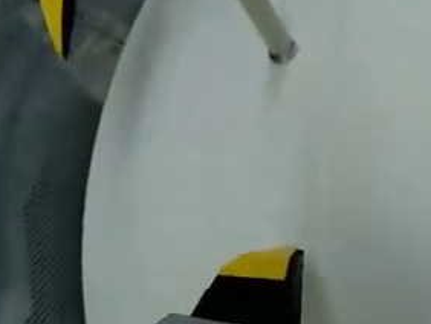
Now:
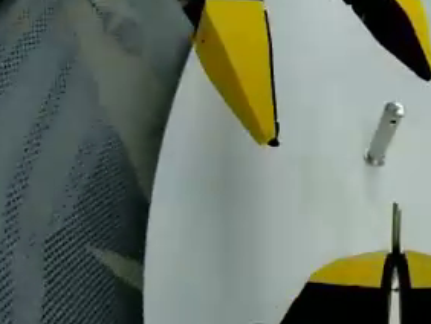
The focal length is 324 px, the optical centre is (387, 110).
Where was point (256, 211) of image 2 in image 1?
[159, 142]
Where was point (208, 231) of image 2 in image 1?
[124, 171]
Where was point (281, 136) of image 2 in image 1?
[194, 58]
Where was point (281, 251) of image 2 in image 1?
[173, 182]
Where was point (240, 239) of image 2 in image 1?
[144, 174]
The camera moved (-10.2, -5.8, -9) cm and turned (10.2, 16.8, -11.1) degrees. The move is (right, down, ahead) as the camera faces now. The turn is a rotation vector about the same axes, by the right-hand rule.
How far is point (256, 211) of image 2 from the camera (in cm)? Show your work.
Same point in image 1: (159, 142)
Lens distortion: too large to triangulate
Depth by eye ≈ 20.8 cm
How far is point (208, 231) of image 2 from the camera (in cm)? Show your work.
Same point in image 1: (124, 171)
Lens distortion: too large to triangulate
Depth by eye ≈ 18.9 cm
